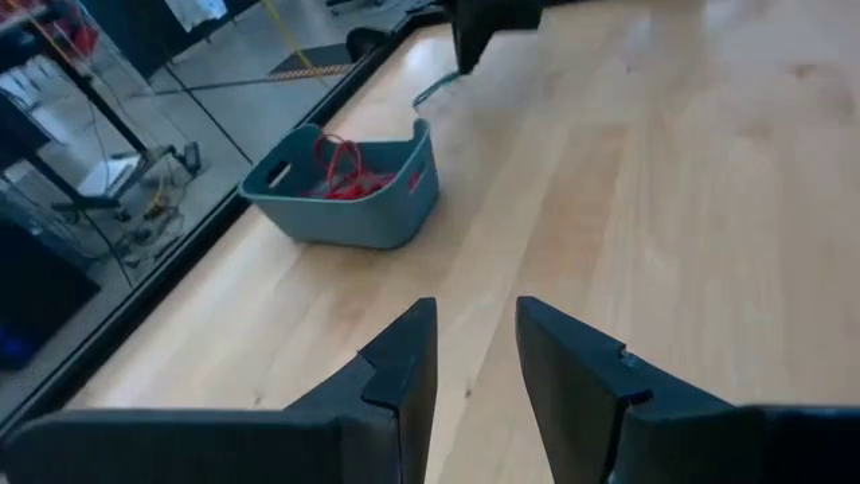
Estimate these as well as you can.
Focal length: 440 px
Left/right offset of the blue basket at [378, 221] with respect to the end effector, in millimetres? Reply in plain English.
The TCP must translate sideways to align with the blue basket at [378, 221], by 50 millimetres left.
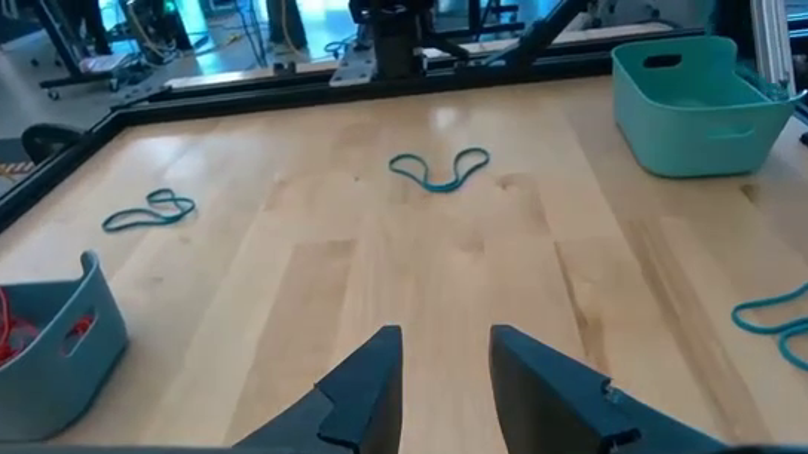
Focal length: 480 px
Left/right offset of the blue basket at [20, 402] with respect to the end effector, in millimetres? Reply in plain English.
The TCP must translate sideways to align with the blue basket at [20, 402], by 197 millimetres left.
